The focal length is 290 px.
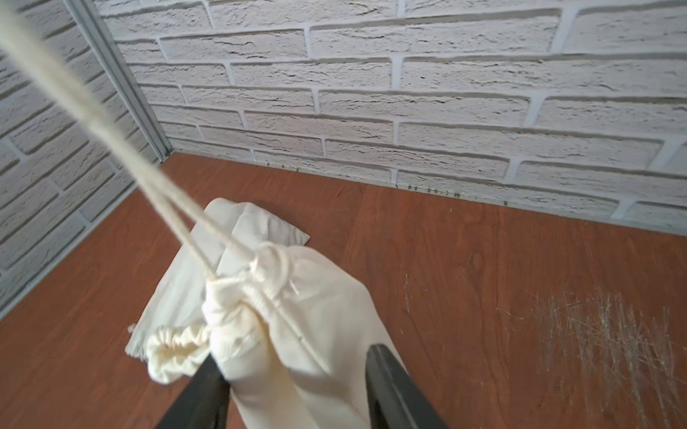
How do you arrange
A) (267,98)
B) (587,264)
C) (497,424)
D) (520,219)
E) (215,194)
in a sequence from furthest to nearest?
(215,194)
(267,98)
(520,219)
(587,264)
(497,424)

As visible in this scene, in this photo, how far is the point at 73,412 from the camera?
344 millimetres

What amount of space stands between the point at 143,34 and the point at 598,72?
73.0 centimetres

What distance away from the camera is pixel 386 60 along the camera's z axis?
43.3 centimetres

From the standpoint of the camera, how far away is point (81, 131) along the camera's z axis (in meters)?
0.547

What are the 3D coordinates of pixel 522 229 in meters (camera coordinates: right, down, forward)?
(0.259, 0.019, 0.478)

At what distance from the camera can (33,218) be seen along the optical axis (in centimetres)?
49.7

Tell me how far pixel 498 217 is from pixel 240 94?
49.7 centimetres

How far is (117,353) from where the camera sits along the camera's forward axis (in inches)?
15.37

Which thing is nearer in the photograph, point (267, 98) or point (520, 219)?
point (520, 219)

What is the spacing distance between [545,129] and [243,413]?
49.1 centimetres

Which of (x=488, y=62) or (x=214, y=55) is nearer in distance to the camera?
(x=488, y=62)

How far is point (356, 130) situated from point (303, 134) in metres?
0.110

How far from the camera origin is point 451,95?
17.48 inches

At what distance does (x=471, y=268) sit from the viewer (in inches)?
17.51

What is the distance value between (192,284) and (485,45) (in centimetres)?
47.8

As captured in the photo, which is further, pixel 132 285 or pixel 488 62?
pixel 132 285

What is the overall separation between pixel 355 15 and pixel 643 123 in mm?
373

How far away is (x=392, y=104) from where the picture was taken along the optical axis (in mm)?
477

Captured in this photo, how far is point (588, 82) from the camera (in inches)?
15.31

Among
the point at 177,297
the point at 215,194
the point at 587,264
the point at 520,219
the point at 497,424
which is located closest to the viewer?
the point at 497,424

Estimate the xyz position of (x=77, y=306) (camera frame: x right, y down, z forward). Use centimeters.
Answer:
(-44.6, 14.6, 43.9)

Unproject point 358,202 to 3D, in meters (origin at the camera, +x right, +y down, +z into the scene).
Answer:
(0.022, -0.021, 0.541)
